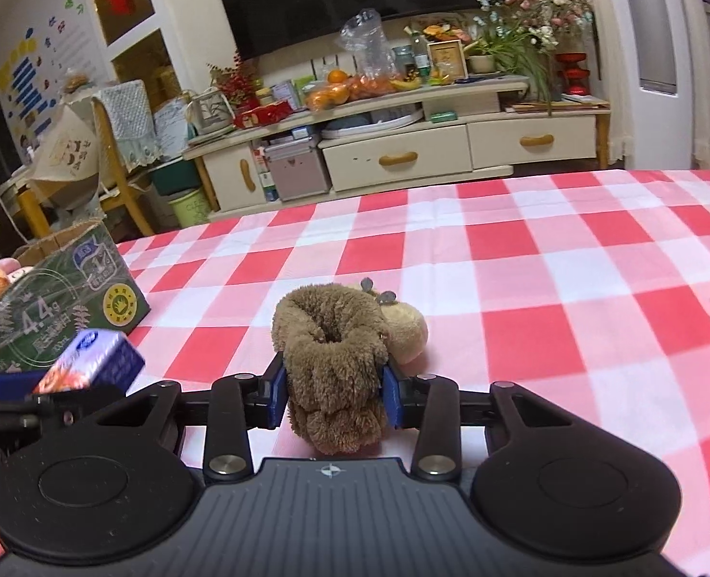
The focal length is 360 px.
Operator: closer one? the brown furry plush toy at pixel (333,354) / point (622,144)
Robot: brown furry plush toy at pixel (333,354)
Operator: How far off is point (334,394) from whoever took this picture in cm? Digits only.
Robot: 11.6
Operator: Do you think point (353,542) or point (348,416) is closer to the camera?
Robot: point (353,542)
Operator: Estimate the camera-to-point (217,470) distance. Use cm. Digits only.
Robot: 5.8
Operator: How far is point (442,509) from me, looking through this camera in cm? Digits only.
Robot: 4.9
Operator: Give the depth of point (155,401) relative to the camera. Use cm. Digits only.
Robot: 8.1
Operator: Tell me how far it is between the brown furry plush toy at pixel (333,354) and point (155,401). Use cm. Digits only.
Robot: 5.9
